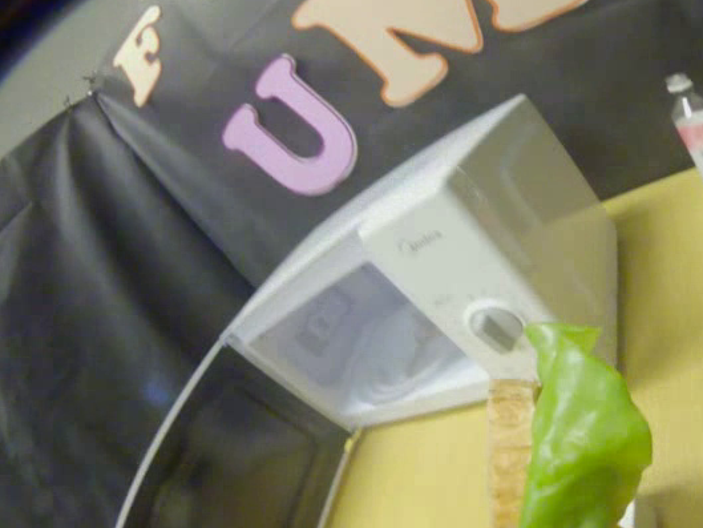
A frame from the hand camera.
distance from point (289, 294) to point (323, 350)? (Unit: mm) ~169 millimetres.
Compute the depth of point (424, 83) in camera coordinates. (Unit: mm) ~596 millimetres.
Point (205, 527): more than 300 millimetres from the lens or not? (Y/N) Y.
